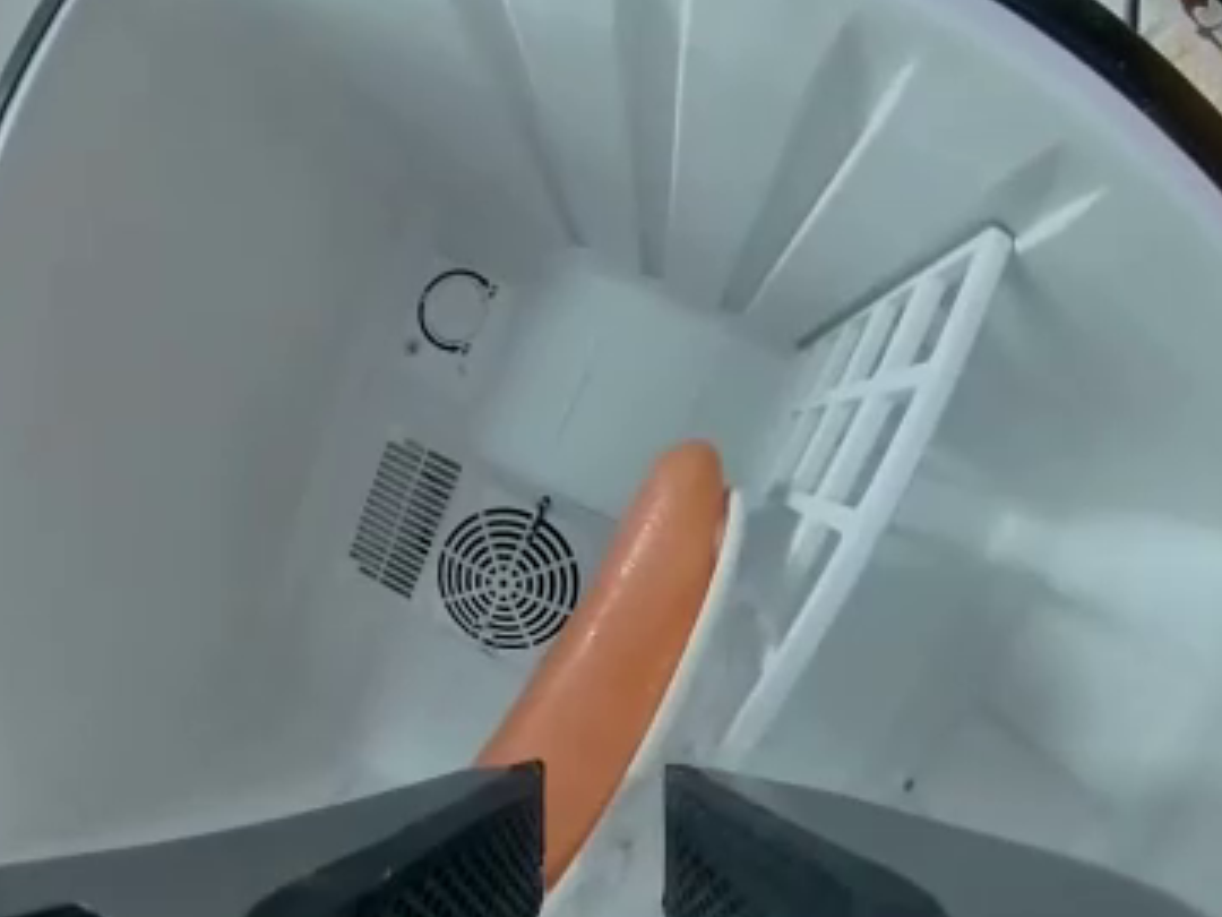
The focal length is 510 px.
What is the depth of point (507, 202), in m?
0.21
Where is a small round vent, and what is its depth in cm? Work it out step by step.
Location: (507, 572)
Edges: (509, 507), (509, 650)
Apparent span = 650 - 507 = 143 px
True span ≈ 8.1 cm
Depth = focal length × true span / apparent span = 510 × 8.1 / 143 = 28.9 cm
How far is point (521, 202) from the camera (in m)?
0.20
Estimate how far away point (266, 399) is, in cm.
21.8
